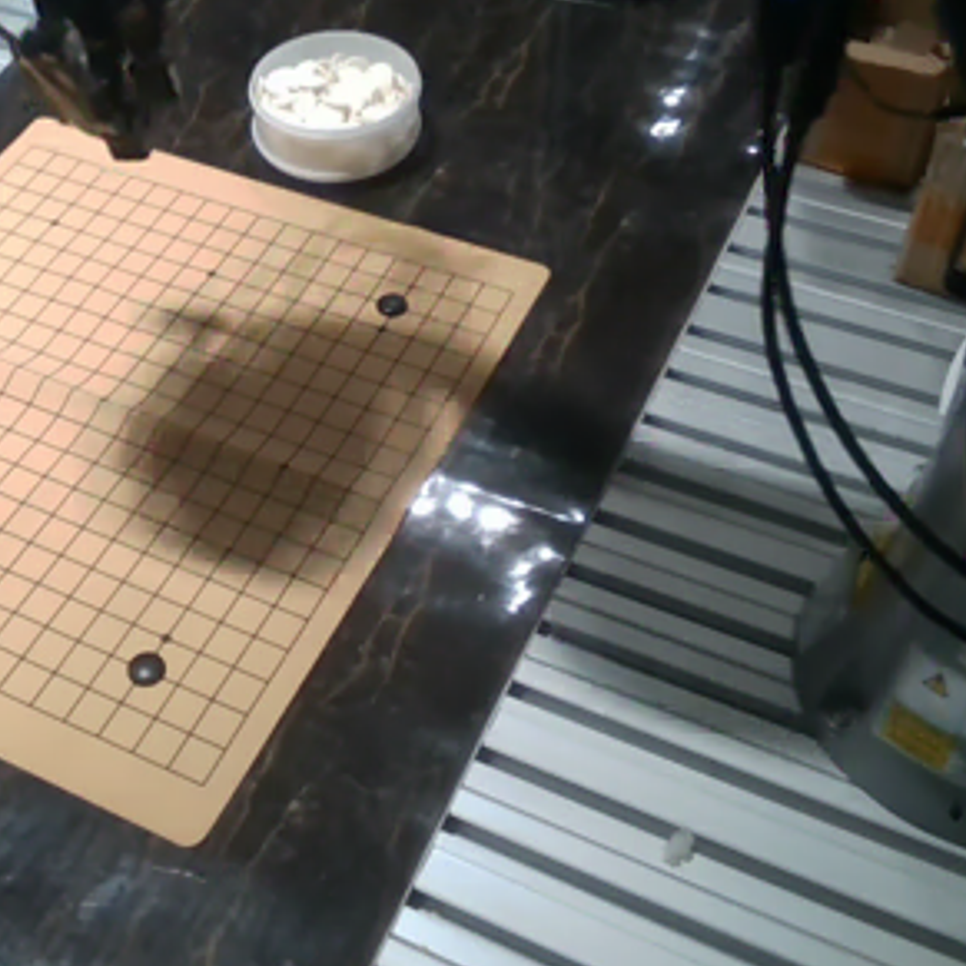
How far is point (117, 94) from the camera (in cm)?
78.8
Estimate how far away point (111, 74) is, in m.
0.781
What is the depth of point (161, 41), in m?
0.831
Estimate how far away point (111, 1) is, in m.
0.761
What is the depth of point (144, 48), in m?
0.836
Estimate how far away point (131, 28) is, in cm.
83.0
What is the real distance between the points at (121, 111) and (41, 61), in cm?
6.9
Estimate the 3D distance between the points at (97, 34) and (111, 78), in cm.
2.2
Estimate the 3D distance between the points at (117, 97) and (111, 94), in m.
0.006
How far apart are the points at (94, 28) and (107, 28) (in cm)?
0.7
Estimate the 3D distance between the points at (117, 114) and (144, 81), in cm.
6.4
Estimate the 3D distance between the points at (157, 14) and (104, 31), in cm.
6.5
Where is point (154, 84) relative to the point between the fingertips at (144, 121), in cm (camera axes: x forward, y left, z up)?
1.2, -0.4, 2.3
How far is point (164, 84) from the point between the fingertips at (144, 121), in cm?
2.6
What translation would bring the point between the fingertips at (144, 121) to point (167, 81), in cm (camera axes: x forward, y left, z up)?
0.7, -1.2, 2.4
